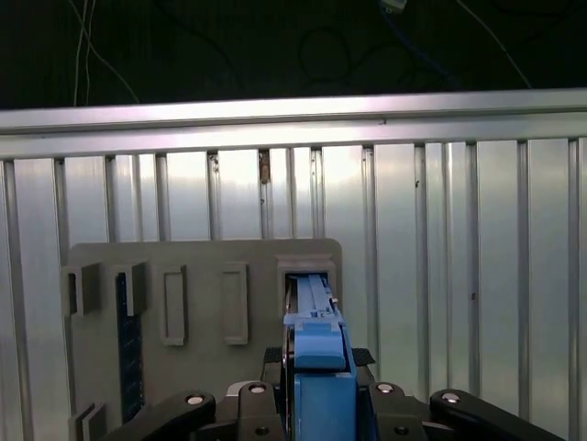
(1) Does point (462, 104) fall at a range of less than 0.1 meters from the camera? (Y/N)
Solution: N
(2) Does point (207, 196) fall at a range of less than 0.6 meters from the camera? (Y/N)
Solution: Y
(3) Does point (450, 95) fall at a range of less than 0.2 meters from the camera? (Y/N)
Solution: N
